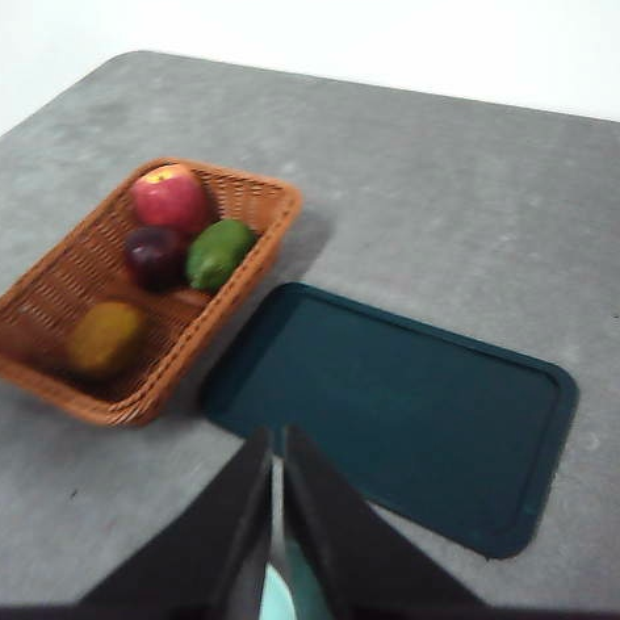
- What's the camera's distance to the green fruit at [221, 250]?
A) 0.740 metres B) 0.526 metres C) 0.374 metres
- B
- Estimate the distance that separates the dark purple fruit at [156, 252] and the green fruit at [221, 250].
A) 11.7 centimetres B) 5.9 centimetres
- B
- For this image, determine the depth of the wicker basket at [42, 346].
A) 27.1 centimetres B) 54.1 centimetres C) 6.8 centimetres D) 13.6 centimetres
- B
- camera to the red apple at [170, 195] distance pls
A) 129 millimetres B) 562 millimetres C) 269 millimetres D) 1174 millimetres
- B
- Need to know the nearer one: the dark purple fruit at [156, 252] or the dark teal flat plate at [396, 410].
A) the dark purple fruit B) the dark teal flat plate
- B
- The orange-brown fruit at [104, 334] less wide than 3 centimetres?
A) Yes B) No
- B
